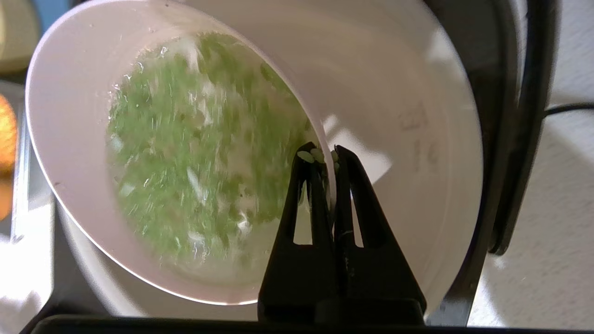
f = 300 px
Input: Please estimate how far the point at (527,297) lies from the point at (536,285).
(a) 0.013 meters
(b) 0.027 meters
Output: (a)
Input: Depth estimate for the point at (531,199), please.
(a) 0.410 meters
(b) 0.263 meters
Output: (b)
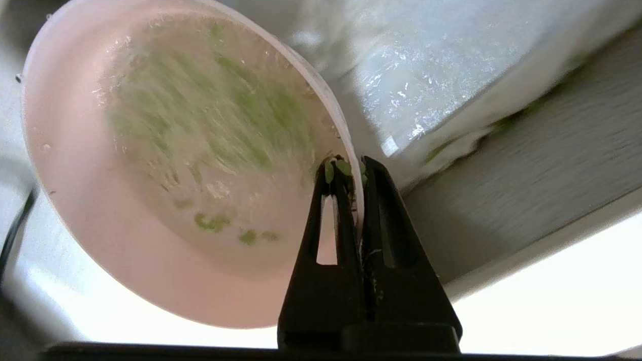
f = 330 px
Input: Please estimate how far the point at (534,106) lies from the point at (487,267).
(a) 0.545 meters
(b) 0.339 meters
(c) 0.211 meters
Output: (c)
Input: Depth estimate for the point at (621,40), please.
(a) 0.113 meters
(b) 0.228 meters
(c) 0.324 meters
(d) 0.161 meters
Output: (c)
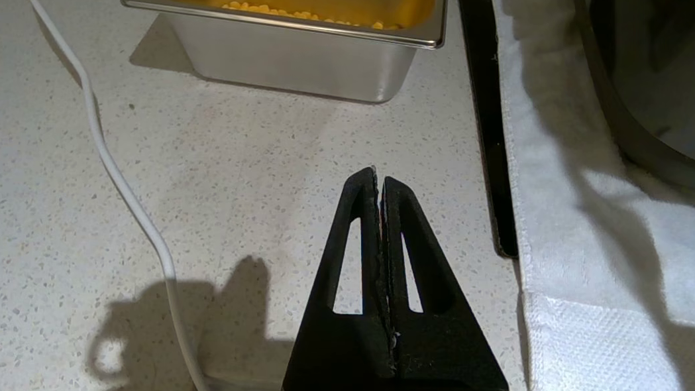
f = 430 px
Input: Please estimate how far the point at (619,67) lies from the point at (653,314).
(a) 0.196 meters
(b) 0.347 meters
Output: (a)
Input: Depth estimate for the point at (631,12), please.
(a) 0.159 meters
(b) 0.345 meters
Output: (b)
